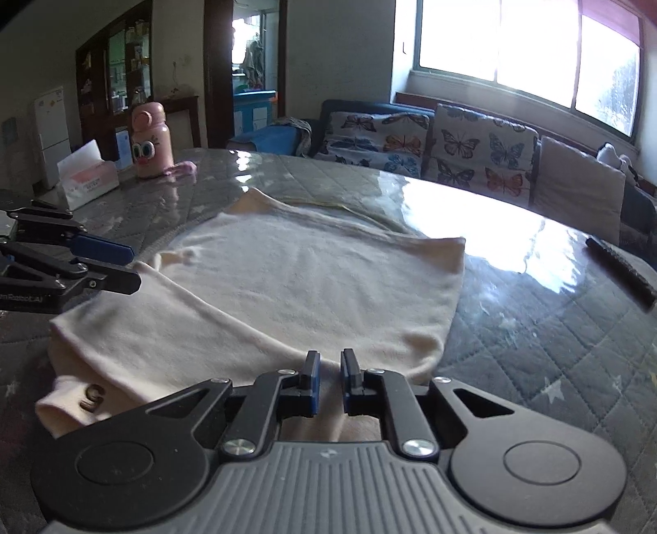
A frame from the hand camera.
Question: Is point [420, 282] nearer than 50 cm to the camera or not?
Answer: Yep

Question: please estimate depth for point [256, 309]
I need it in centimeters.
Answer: Roughly 23.0 cm

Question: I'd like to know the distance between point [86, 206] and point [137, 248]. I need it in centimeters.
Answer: Roughly 27.1 cm

